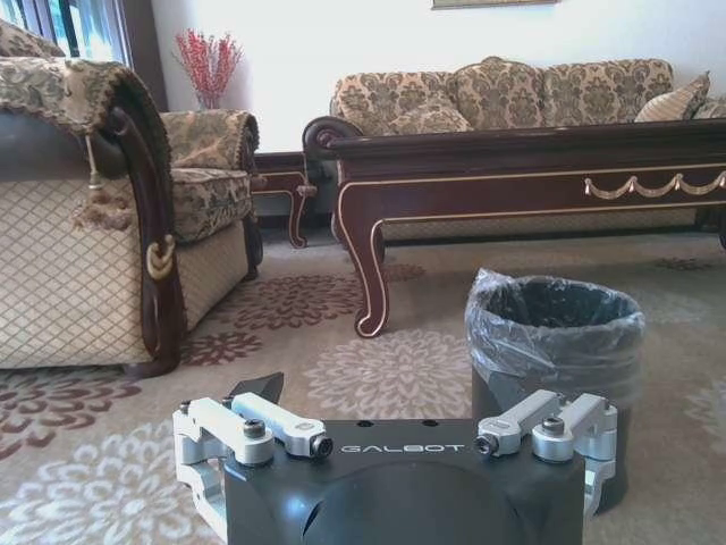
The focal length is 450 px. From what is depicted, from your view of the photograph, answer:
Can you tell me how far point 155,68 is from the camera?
2.86 meters

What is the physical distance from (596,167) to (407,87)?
186.3 cm

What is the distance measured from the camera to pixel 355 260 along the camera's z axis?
3.777 ft

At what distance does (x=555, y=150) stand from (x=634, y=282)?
73.9cm

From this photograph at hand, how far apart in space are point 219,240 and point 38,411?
69.4cm

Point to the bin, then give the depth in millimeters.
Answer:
[556,341], 519 millimeters

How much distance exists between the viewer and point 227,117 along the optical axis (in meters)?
1.67

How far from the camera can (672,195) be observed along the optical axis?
109.7 cm

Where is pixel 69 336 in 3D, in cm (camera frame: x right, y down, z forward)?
(-63.6, 12.3, 95.5)

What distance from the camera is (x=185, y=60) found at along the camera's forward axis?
2733 millimetres

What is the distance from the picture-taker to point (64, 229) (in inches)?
36.12

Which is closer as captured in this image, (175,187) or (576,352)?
(576,352)

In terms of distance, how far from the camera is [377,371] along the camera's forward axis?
100.9cm

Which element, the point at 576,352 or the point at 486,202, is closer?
the point at 576,352

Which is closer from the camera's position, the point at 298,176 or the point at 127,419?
the point at 127,419

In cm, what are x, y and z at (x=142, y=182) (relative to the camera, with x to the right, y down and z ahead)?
(-47.8, -20.9, 95.5)

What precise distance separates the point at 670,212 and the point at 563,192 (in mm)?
1558

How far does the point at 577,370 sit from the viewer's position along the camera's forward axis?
0.52 metres
